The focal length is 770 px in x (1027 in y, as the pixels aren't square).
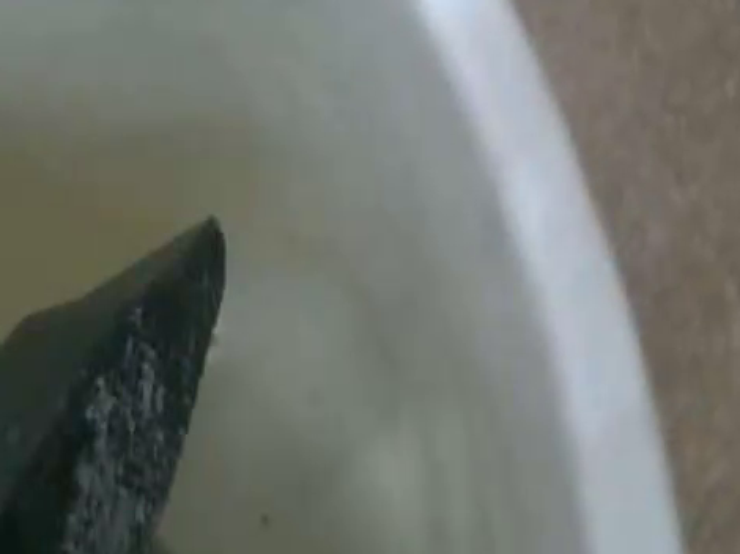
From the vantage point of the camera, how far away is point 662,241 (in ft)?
1.189

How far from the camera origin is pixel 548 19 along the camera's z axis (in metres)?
0.389

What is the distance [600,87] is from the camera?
381 millimetres

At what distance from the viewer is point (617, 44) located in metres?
0.382

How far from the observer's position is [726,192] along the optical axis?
362 mm

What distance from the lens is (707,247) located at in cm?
35.9
